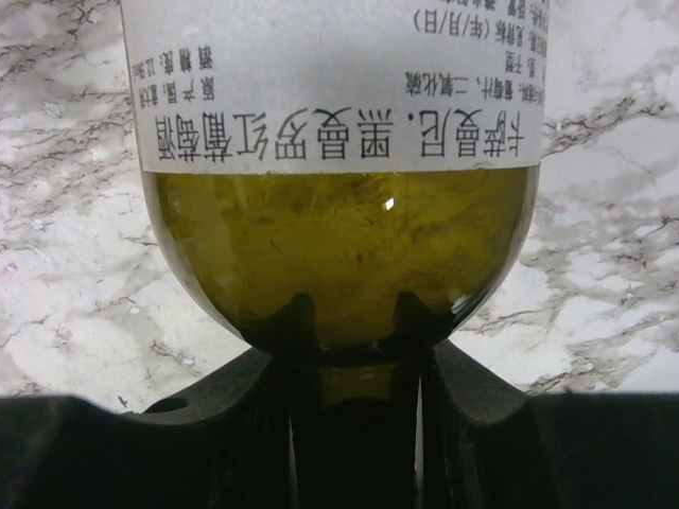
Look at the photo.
| point (278, 120) camera depth | 3 inches |
| point (317, 85) camera depth | 3 inches |
| camera range gap point (107, 176) over point (279, 245) | 8 inches |
